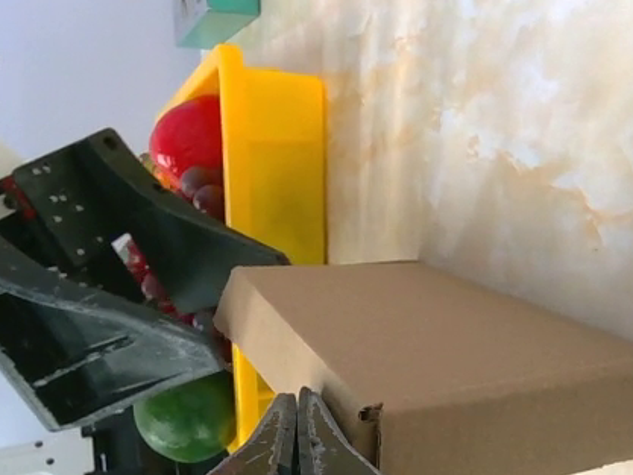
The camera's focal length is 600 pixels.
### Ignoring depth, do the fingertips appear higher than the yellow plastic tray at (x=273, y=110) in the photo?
No.

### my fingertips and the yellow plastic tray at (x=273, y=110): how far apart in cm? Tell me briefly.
Estimated at 23 centimetres.

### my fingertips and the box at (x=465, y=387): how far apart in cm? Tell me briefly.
Estimated at 4 centimetres.

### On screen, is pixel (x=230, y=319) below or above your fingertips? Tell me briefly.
In the image, pixel (x=230, y=319) is above the fingertips.

